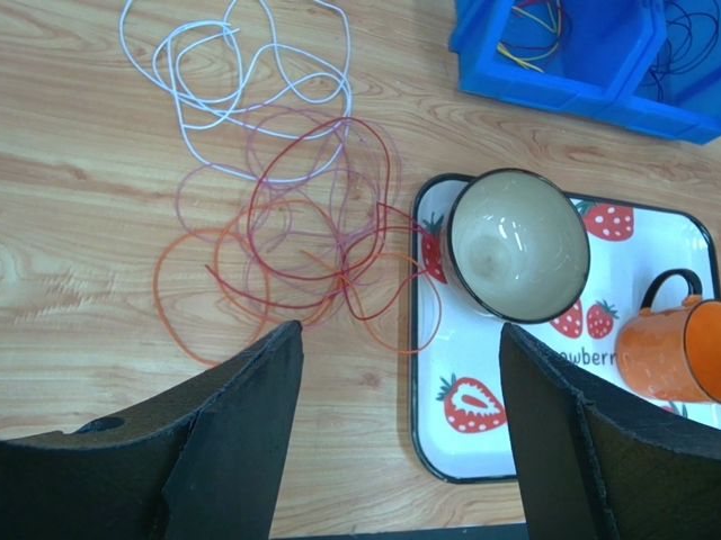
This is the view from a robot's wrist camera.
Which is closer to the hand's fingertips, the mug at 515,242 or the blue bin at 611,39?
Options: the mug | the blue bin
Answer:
the mug
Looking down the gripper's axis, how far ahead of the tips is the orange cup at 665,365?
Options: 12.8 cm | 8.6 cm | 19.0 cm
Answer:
12.8 cm
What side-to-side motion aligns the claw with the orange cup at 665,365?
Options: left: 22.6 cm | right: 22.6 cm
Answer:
right: 22.6 cm
